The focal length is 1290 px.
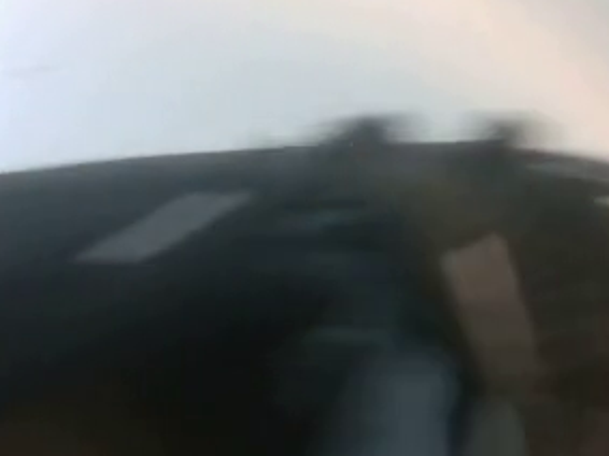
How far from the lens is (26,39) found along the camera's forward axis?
0.486 meters

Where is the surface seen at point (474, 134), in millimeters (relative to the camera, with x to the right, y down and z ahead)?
(55, -30, 416)

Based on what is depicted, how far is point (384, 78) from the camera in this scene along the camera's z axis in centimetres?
43.1

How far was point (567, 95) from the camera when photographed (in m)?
0.407

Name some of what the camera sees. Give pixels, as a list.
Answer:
- blurred shoe (205,338)

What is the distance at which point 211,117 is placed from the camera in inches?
17.79

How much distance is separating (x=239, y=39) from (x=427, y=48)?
2.70 inches

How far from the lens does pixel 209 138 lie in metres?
0.451

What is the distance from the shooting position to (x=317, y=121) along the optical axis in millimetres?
437

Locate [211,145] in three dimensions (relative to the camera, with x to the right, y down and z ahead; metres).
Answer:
(-0.032, -0.029, 0.450)

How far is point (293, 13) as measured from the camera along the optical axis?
447 millimetres

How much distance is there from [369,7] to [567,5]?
67mm

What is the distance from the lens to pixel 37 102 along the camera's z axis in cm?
47.9
